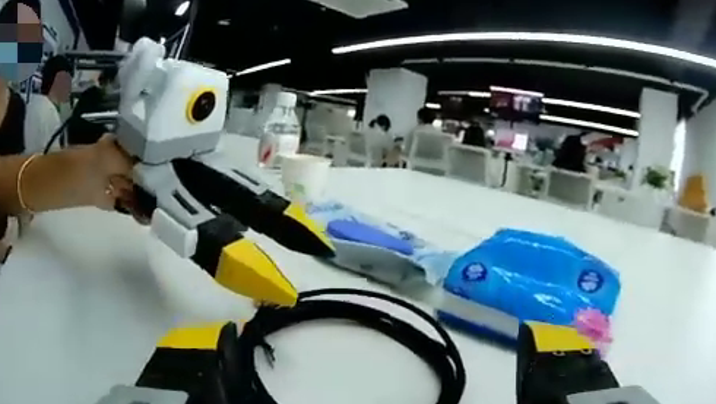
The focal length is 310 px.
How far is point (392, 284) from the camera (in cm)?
27.0
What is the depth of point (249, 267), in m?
0.145
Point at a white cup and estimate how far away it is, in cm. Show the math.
Pixel: (303, 170)
Endpoints: (305, 154), (305, 201)
Span in pixels = 201 - 154 = 47 px
Physical span ≈ 6.4 cm
Distance = focal length · physical span / span in pixels = 310 · 6.4 / 47 = 42.2 cm
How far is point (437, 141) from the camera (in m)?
3.019
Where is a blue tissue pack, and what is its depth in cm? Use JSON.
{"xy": [523, 275], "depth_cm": 19.6}
